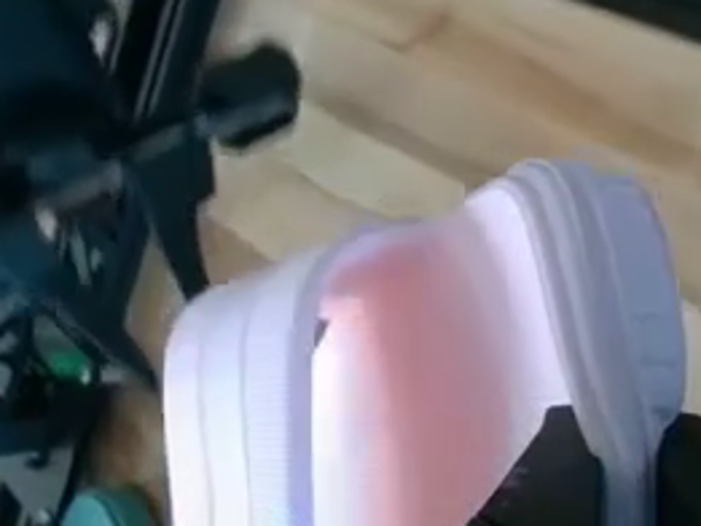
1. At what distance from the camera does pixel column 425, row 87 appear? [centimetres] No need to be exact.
44 centimetres
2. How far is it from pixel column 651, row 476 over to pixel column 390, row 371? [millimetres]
59 millimetres
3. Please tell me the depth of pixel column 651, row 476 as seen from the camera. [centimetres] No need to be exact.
8 centimetres
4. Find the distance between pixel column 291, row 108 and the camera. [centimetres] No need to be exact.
33 centimetres
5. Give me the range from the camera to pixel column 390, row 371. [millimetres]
138 millimetres
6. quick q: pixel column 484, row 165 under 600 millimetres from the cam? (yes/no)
yes
